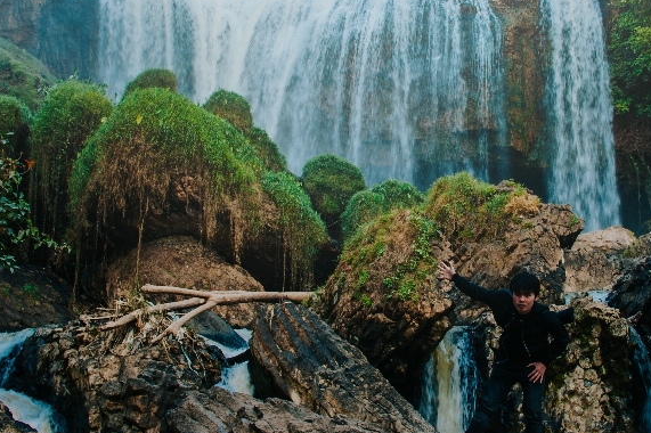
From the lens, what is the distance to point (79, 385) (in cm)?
691

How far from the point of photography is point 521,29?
69.7ft

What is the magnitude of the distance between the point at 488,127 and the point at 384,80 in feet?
13.2

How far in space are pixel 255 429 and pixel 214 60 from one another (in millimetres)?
20427

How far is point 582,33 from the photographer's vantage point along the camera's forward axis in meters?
20.8

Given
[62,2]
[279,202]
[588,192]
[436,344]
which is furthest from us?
[62,2]

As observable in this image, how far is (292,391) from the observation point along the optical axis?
6364 millimetres

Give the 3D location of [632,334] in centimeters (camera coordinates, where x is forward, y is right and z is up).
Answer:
(657, 342, -132)

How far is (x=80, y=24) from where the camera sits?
955 inches

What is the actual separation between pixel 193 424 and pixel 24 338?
480cm

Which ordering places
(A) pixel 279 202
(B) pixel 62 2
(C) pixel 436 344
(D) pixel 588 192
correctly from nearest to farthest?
1. (C) pixel 436 344
2. (A) pixel 279 202
3. (D) pixel 588 192
4. (B) pixel 62 2

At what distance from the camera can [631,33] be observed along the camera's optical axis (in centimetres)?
1983

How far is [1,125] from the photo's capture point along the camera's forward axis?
40.8ft

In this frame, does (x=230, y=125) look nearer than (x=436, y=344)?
No

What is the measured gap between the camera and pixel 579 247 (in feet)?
49.2

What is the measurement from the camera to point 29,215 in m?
11.6

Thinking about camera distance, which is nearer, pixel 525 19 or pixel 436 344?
pixel 436 344

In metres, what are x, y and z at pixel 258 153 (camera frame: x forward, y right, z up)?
(14.94, -1.54, 1.51)

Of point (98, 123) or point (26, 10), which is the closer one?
point (98, 123)

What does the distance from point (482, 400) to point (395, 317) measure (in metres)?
2.89

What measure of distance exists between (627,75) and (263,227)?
14459 millimetres

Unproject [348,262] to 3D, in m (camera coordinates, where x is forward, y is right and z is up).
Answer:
(8.49, 0.33, -0.62)

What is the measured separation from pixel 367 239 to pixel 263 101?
15.1 metres
